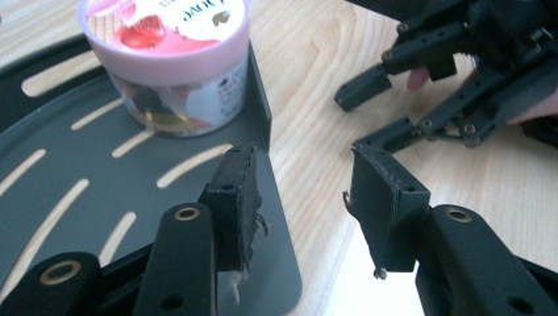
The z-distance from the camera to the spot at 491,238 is 2.4 in.
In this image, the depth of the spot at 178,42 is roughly 6.0 in.
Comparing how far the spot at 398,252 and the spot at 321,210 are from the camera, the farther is the spot at 321,210.
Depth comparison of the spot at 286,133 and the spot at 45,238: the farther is the spot at 286,133.
